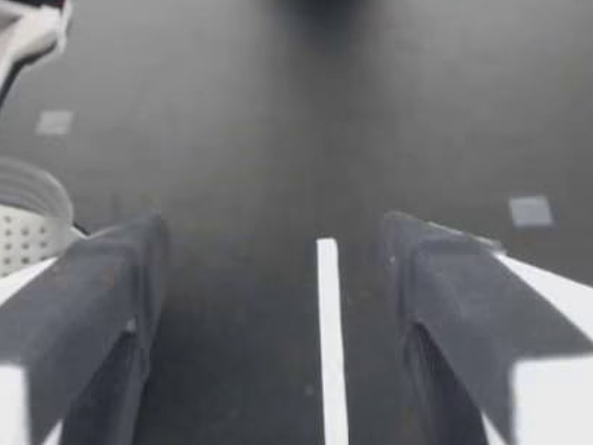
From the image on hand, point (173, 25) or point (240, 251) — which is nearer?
point (240, 251)

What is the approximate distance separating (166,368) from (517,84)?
259 mm

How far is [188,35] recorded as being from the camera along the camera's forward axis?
1.931 ft

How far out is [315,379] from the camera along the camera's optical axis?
0.428 metres

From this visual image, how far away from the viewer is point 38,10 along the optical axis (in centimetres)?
37.6

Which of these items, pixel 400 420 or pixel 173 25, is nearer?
pixel 400 420

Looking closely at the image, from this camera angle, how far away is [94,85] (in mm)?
565

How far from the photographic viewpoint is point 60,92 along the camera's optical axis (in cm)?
56.2

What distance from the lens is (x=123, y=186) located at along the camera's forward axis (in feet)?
1.681

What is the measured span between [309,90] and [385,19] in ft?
0.254

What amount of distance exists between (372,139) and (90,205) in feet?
0.522

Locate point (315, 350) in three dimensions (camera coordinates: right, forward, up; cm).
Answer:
(0.9, 43.7, -6.0)

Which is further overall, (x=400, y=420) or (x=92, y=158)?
(x=92, y=158)

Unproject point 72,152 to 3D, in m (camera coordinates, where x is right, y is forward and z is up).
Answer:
(-0.128, 0.530, 0.040)

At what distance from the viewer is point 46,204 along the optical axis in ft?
1.583

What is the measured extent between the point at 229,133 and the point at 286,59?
69 millimetres

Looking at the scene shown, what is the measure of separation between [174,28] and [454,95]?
0.609 feet

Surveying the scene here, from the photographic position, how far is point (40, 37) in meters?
0.377

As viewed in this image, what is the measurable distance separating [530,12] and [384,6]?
9.1cm

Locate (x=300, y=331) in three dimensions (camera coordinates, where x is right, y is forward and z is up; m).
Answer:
(0.002, 0.445, -0.052)

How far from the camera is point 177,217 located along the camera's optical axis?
19.48 inches
